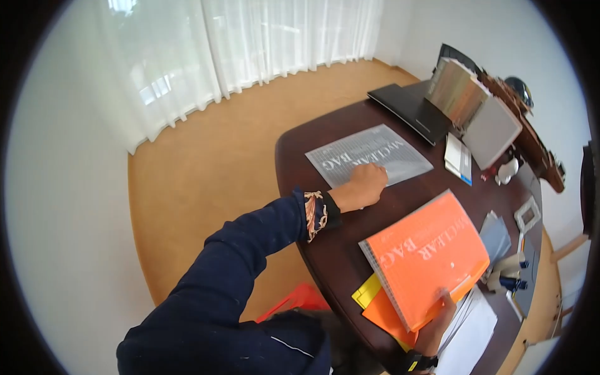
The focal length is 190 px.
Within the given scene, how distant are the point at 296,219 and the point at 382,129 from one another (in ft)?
1.489

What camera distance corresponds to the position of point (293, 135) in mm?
581

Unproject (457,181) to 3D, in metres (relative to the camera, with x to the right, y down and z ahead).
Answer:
(0.535, -0.022, 0.496)

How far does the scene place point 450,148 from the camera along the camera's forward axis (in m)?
0.558

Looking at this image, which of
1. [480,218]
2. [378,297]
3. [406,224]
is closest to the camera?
[378,297]

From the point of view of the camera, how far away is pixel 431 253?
326 mm

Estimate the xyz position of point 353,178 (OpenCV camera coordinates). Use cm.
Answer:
(10.9, -1.9, 38.3)

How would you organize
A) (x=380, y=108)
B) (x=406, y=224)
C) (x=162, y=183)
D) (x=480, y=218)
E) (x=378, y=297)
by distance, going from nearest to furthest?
(x=378, y=297), (x=406, y=224), (x=480, y=218), (x=380, y=108), (x=162, y=183)

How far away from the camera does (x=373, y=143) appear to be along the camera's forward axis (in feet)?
1.820

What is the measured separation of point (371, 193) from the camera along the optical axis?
0.391 metres

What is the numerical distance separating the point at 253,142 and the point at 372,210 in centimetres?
148.8

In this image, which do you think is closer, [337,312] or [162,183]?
[337,312]

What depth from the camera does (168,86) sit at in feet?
5.132

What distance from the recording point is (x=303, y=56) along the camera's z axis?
2194mm

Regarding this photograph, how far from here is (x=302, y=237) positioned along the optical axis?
349 mm

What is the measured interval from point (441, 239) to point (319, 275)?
0.293 meters

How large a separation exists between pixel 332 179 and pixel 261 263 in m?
0.269

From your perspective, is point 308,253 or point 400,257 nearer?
point 400,257

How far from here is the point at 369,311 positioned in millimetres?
323

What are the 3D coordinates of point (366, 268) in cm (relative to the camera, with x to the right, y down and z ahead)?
(14.2, 17.4, 37.5)

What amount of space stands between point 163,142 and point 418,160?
2181 millimetres

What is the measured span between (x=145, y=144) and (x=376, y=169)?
2268 millimetres

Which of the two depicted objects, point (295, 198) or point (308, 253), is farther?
point (308, 253)
